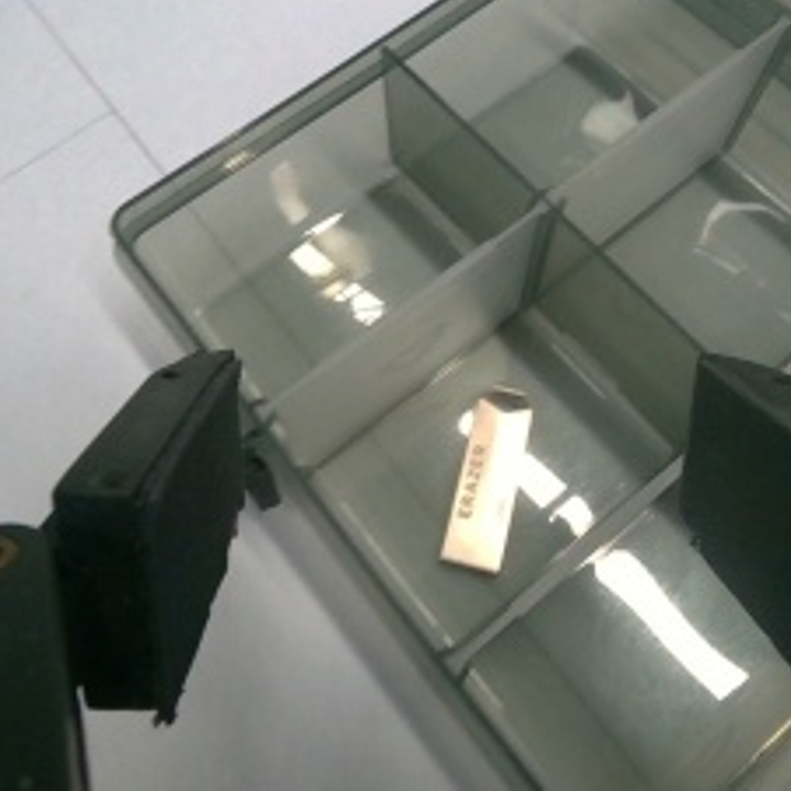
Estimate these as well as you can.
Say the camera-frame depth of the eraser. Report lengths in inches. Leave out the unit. 6.0
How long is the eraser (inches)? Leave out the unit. 1.5
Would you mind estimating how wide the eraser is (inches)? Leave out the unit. 0.5
